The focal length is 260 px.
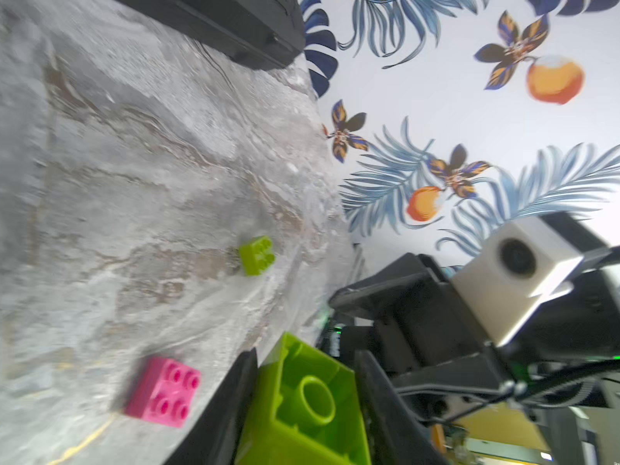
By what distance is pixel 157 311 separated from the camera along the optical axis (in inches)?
7.40

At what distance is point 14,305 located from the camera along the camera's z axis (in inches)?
4.92

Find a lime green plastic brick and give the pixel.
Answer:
(303, 403)

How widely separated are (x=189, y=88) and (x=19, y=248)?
0.573 feet

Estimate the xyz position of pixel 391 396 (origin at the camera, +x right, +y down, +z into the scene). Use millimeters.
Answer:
(22, 41, 73)

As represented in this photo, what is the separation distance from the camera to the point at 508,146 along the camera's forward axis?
0.511 metres

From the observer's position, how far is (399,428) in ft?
0.209

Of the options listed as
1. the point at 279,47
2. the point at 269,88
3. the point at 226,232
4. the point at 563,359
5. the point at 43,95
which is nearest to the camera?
the point at 43,95

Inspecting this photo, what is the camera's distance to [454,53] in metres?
0.488

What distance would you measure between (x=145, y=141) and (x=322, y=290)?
32.3 cm

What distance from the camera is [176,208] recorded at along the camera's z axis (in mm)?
210

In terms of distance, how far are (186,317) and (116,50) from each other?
0.630 feet

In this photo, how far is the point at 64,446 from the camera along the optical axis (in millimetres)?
137

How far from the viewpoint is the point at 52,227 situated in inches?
5.51

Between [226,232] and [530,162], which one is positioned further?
[530,162]

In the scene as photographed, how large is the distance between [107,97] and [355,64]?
20.51 inches

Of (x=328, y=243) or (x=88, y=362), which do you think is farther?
(x=328, y=243)

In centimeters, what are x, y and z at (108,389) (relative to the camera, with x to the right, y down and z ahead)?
(-11.9, 8.7, 15.7)
